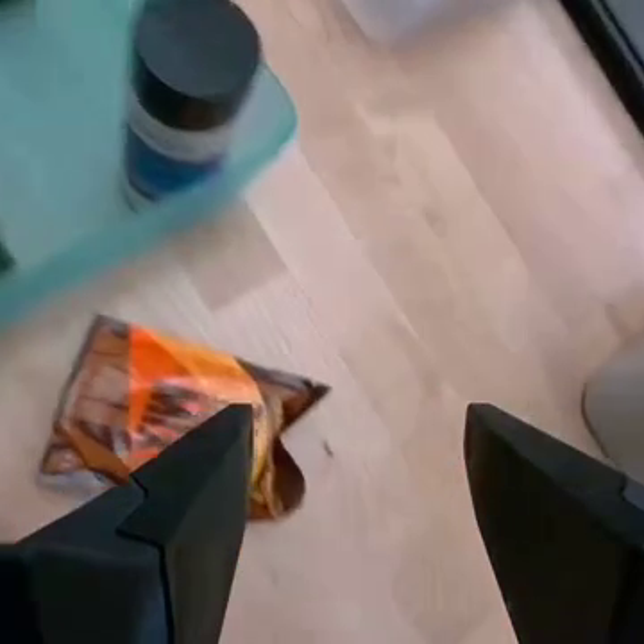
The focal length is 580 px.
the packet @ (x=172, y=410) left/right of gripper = left
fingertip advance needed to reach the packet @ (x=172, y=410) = 13.7 centimetres
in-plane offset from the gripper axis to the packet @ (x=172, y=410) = 7.1 centimetres to the left; 7.3 centimetres down
